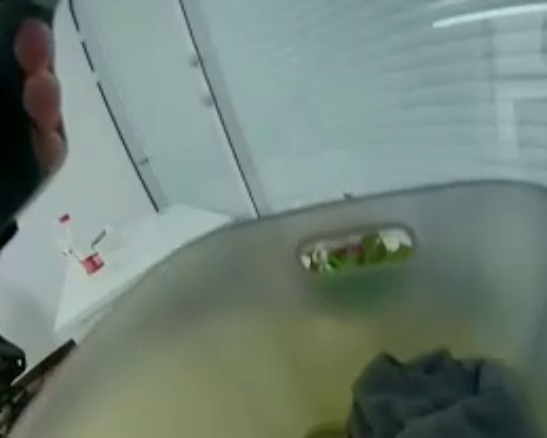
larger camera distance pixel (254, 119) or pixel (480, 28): Pixel (254, 119)
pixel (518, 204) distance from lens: 16.1 centimetres
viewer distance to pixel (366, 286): 22.4 centimetres
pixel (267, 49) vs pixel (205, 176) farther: Pixel (205, 176)
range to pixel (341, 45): 43.9 centimetres
